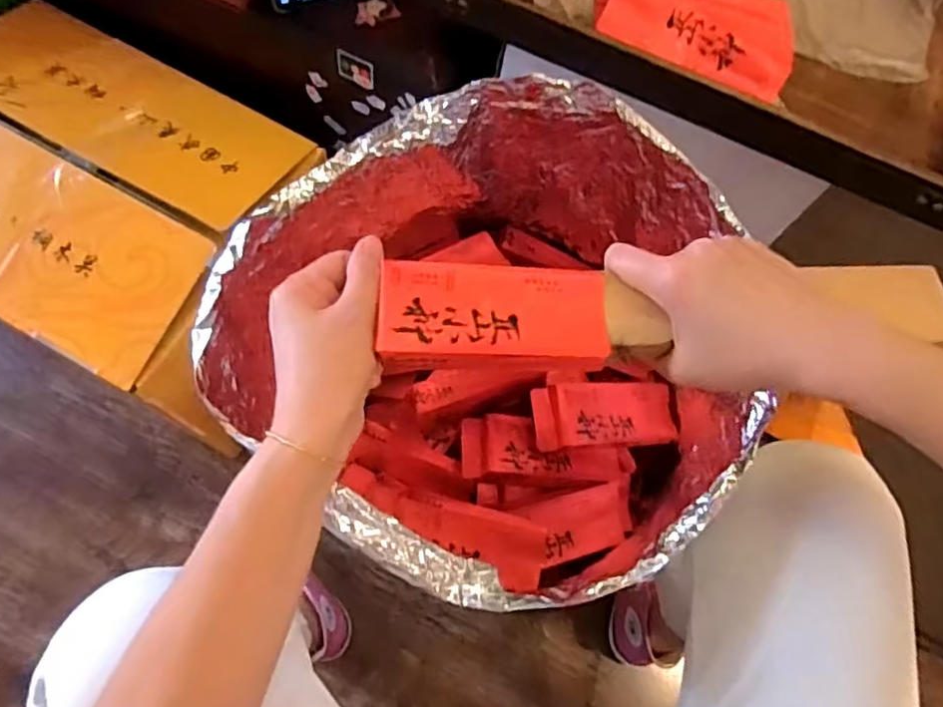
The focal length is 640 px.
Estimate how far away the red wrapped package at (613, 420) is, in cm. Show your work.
Opposite edges: (532, 417), (671, 410)
Actual span ≈ 12.2 cm
Apparent span = √((671 - 532)² + (417 - 410)²) = 139 px
Distance = focal length · actual span / apparent span = 640 · 12.2 / 139 = 56.2 cm
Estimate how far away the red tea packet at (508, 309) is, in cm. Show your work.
Opposite edges: (376, 319), (606, 319)
Actual span ≈ 12.2 cm
Apparent span = 606 - 376 = 230 px
Distance = focal length · actual span / apparent span = 640 · 12.2 / 230 = 33.9 cm
